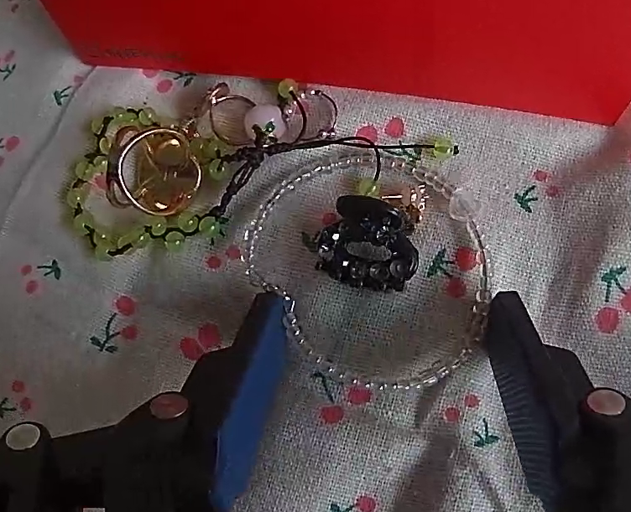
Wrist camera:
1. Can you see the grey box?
no
2. Point to the black hair clip, then give the depth in cm.
366,255, 12.3 centimetres
